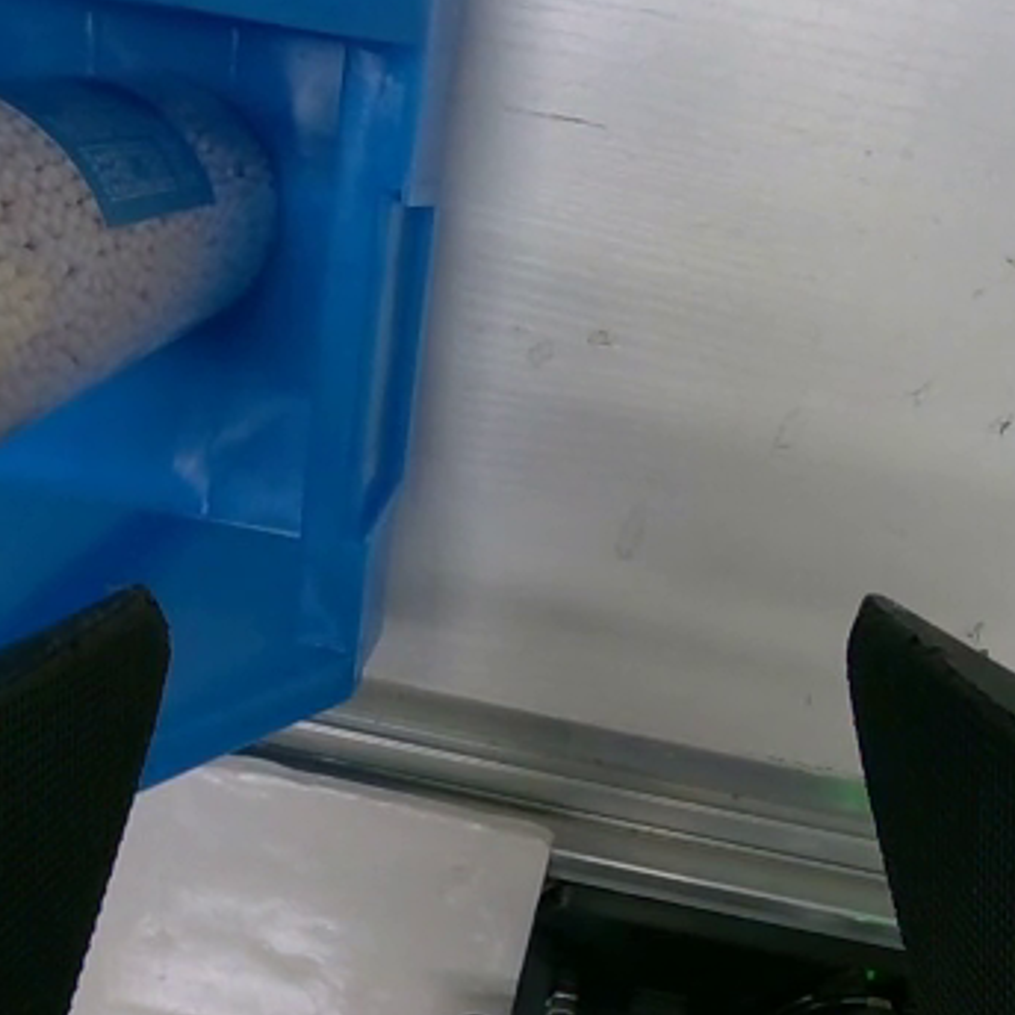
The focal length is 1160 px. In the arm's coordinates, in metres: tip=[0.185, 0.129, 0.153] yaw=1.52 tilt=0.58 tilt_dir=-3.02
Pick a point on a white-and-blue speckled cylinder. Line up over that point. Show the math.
White-and-blue speckled cylinder: pixel (54, 240)
Spot straight below the gripper: (594, 373)
Error right in the picture ≈ -0.075 m
Error up in the picture ≈ 0.043 m
Picture right, in the arm's axes = (cos(yaw), sin(yaw)) = (cos(1.52), sin(1.52)) = (0.051, 0.999)
Picture up, in the arm's axes = (-sin(yaw), cos(yaw)) = (-0.999, 0.051)
Move = error right · picture right + error up · picture up = -0.075 · (0.051, 0.999) + 0.043 · (-0.999, 0.051) = (-0.047, -0.073) m
New position = tip + move = (0.185, 0.129) + (-0.047, -0.073) = (0.138, 0.056) m
Distance to move = √((-0.047)² + (-0.073)²) = 0.087 m
Already lined up (within 0.02 m)? 0.087 ≥ 0.02, so no
